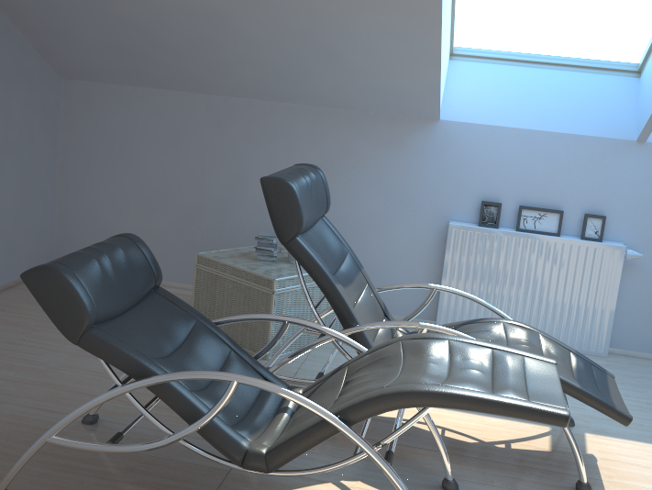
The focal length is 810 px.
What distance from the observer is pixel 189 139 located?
20.0 feet

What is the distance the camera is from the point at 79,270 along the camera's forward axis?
3.09 m

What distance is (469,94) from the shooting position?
5.75 meters

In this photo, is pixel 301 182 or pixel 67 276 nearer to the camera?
pixel 67 276

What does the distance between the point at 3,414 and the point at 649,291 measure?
420 centimetres

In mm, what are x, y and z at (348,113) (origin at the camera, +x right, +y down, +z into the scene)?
(158, -945, 5820)

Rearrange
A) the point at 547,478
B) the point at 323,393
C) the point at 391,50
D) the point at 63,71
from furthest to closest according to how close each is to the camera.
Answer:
the point at 63,71, the point at 391,50, the point at 547,478, the point at 323,393

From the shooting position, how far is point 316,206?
4.22m

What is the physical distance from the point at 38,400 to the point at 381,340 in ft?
5.73

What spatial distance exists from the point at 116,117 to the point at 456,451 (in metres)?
3.69

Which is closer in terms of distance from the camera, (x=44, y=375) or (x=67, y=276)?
(x=67, y=276)

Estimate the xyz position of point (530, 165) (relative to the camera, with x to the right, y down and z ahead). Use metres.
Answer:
(1.42, -0.55, 5.65)

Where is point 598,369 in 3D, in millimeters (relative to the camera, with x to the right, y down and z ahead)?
(1410, 643, 4220)

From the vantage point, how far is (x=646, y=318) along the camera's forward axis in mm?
5688

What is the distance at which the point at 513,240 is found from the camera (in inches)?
222

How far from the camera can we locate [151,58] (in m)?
5.59

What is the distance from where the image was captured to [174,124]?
20.0ft

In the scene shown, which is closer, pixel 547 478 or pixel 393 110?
pixel 547 478

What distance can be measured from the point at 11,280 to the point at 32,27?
5.92 ft

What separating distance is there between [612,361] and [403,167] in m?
1.97

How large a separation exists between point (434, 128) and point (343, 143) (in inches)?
26.0

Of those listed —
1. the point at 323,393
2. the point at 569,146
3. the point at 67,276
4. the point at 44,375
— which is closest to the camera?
the point at 67,276

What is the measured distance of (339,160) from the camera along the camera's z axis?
590 centimetres
